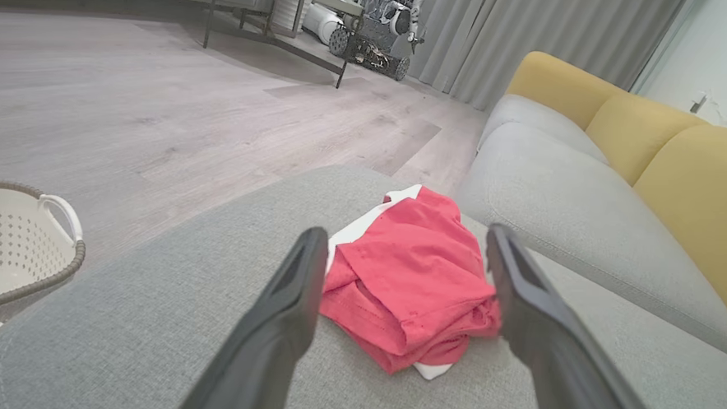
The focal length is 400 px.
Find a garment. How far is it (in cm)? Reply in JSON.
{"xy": [409, 294], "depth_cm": 29.3}
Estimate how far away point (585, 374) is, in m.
0.064
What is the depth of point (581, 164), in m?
1.302
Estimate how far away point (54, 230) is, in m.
0.540
